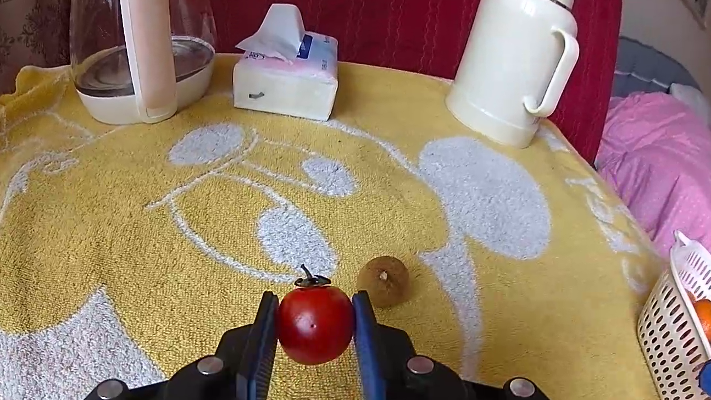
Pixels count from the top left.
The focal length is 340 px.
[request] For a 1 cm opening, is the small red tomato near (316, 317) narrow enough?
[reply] no
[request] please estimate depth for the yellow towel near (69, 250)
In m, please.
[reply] 0.160
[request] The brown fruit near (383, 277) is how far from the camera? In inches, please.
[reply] 6.3
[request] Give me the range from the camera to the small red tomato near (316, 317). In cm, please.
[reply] 10.6
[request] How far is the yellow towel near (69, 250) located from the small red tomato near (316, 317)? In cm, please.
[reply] 15.5
